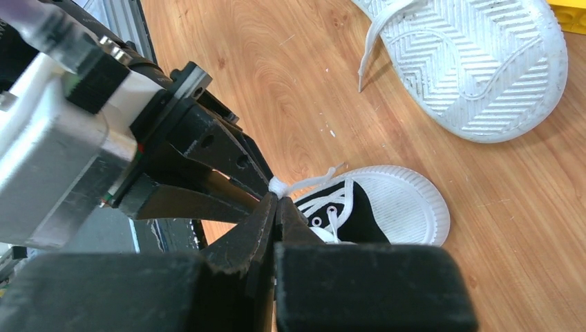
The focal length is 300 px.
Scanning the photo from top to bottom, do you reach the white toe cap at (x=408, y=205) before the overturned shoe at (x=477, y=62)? no
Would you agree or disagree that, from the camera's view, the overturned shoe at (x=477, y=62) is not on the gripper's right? disagree
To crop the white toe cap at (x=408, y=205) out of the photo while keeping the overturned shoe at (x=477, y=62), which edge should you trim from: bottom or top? bottom
